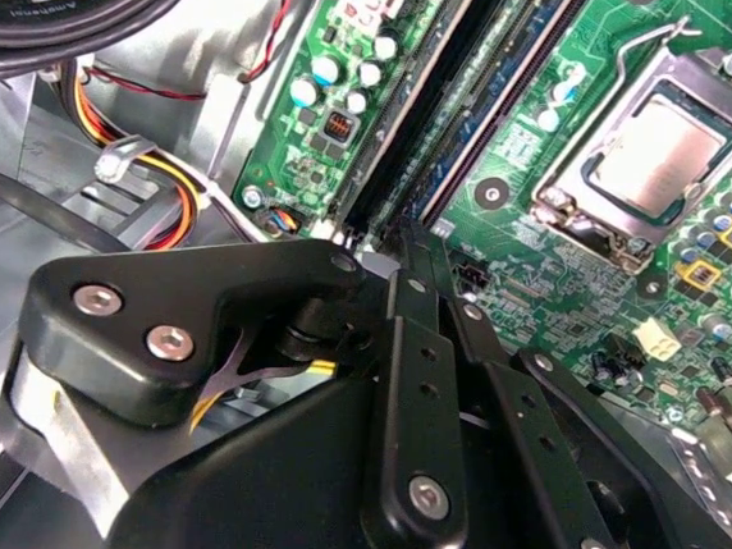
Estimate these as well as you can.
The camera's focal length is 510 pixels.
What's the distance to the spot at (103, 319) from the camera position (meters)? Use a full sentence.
The depth at the spot at (103, 319) is 0.072 m.
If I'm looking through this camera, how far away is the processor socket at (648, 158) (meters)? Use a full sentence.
The z-distance from the camera to the processor socket at (648, 158) is 0.163 m.
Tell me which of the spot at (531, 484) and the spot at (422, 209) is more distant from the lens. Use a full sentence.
Of the pair the spot at (531, 484) and the spot at (422, 209), the one farther out is the spot at (422, 209).
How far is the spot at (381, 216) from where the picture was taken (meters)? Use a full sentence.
The range from the camera to the spot at (381, 216) is 0.182 m.
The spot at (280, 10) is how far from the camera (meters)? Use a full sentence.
The z-distance from the camera to the spot at (280, 10) is 0.159 m.
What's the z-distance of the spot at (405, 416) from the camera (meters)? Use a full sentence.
The camera is separated from the spot at (405, 416) by 0.076 m.
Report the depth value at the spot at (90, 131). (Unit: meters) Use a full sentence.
Seen from the camera, the spot at (90, 131) lies at a depth of 0.146 m.
